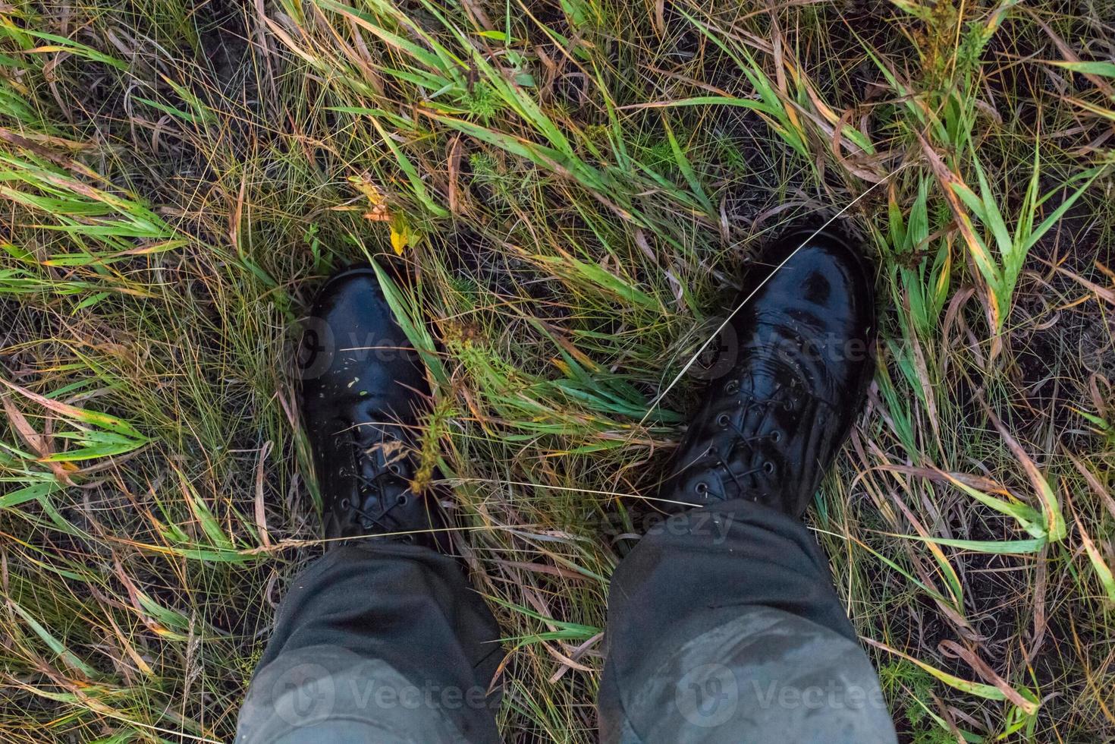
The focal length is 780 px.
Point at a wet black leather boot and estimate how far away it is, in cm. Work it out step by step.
Pixel: (783, 379)
Edges: (725, 499), (843, 241)
Apparent size = sqrt((843 - 725)^2 + (499 - 241)^2) = 284 px
True size: about 20.0 cm
Distance = focal length * true size / apparent size = 780 * 20.0 / 284 = 54.9 cm
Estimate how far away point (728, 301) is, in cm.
56.3
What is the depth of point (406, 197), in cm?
52.7
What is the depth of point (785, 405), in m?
0.555
